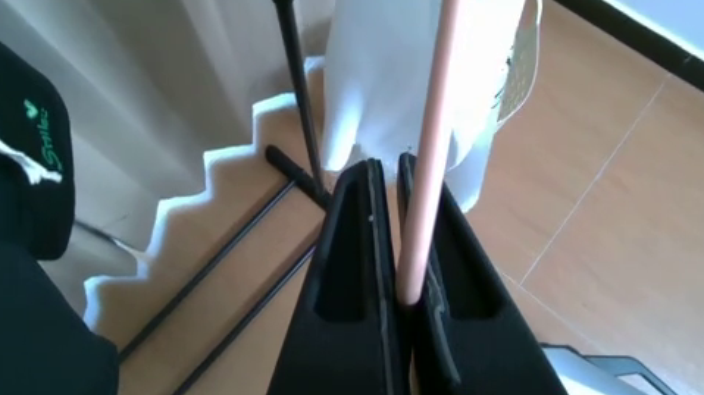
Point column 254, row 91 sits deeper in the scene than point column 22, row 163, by 0.808 meters.
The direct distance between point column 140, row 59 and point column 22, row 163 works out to 0.476 meters.
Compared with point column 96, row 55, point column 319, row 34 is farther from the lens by 0.532 meters.
